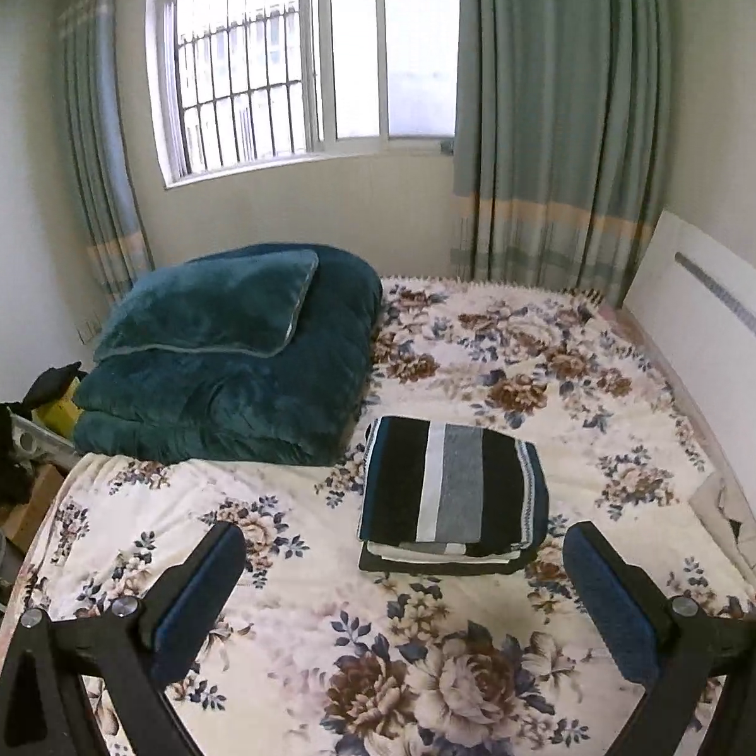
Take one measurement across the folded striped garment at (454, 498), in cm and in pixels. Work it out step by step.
Actual size ≈ 23.8 cm
Edges: (448, 572), (461, 425)
Apparent size = √((461 − 448)² + (572 − 425)²) = 148 px
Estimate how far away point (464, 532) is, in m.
0.501
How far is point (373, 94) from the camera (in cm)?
113.8
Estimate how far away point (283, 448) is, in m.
0.732
